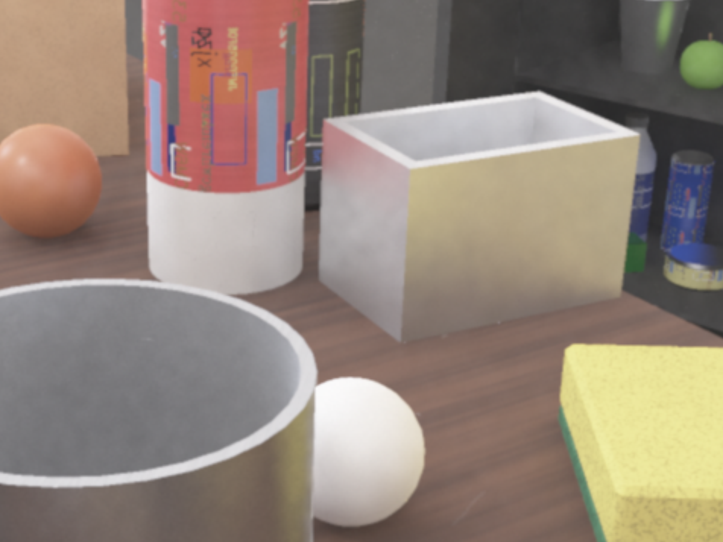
**For point [497, 381] and the ball at [363, 453], whose distance to the camera is larger?**
Point [497, 381].

**What is the depth value of the sponge at [691, 465]? Roughly is fine.**
37 cm.

**Can you tell how far the box at [43, 40] is from the camera? Roughly is fine.**
65 cm.

**Is point [442, 116] or is point [309, 424] the farther one from the camera?**
Point [442, 116].

